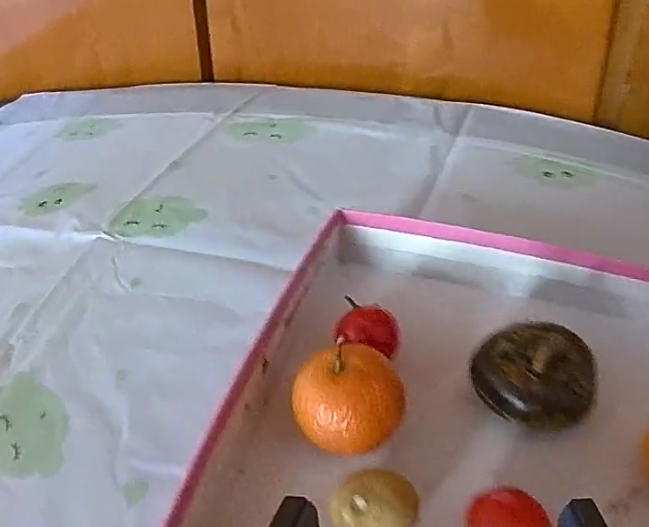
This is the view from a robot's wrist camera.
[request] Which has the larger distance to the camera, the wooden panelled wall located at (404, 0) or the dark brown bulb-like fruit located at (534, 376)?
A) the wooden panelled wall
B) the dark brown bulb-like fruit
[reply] A
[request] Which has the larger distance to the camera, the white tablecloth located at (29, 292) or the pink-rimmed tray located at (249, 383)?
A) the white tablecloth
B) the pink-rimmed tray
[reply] A
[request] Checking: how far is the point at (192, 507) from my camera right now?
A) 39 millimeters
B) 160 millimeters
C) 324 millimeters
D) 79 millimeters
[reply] B
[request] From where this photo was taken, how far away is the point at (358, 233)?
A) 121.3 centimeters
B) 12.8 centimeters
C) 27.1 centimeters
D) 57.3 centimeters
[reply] C
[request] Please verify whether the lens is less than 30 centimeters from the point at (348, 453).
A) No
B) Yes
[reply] B
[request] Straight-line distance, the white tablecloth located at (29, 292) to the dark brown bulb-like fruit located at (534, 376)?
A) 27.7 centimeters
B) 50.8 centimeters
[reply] A
